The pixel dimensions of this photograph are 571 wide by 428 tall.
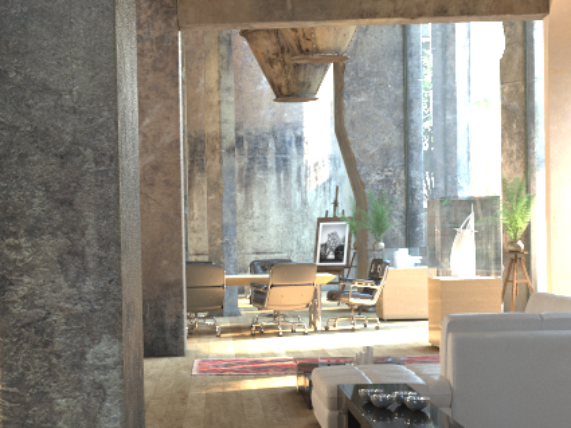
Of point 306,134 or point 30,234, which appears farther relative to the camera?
point 306,134

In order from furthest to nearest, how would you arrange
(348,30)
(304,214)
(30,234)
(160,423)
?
(304,214)
(348,30)
(160,423)
(30,234)

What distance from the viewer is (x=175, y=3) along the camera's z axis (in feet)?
38.9

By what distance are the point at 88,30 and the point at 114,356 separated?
116 centimetres

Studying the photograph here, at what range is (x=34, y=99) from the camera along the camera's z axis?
4.13 meters

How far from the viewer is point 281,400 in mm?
8472

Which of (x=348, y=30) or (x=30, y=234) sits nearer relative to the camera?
(x=30, y=234)

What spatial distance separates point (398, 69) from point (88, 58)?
14.6m

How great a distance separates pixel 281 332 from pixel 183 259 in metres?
3.23

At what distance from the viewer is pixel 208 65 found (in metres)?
18.1

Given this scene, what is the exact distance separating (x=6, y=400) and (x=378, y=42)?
14.9 metres

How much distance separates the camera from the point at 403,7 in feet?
39.3

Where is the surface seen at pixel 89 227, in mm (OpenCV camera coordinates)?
(-693, 47, 4133)

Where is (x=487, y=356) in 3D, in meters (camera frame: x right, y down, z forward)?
(1.09, 0.78, 6.56)

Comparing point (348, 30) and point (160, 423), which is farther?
point (348, 30)

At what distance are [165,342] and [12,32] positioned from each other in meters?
7.89

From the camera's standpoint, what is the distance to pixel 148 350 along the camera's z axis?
11.8 meters

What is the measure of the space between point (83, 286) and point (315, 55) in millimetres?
12538

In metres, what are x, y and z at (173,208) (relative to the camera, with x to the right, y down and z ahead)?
(-1.12, -0.05, 11.82)

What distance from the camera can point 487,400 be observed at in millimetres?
6551

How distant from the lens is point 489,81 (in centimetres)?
4111

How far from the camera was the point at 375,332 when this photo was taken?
14.6 meters

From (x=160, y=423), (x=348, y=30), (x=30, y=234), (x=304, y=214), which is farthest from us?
(x=304, y=214)
